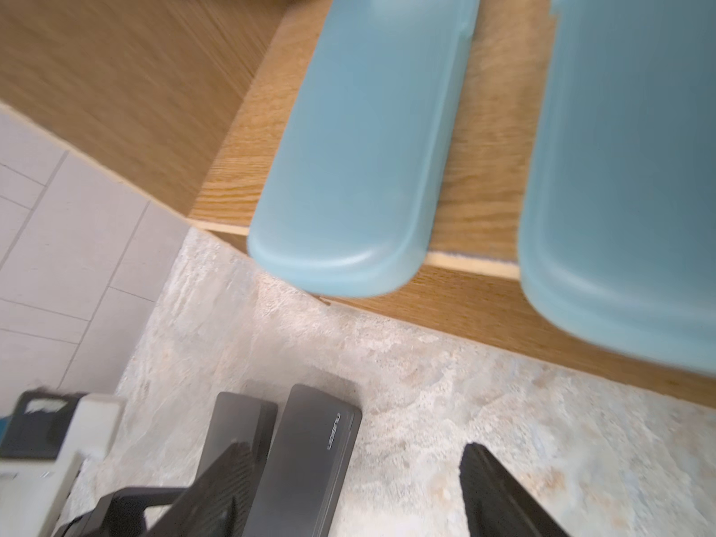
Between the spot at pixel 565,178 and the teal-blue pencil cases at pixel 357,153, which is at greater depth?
the teal-blue pencil cases at pixel 357,153

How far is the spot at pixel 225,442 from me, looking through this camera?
0.31 m

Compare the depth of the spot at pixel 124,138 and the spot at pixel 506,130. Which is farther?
the spot at pixel 124,138

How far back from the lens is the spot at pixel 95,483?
0.43 m

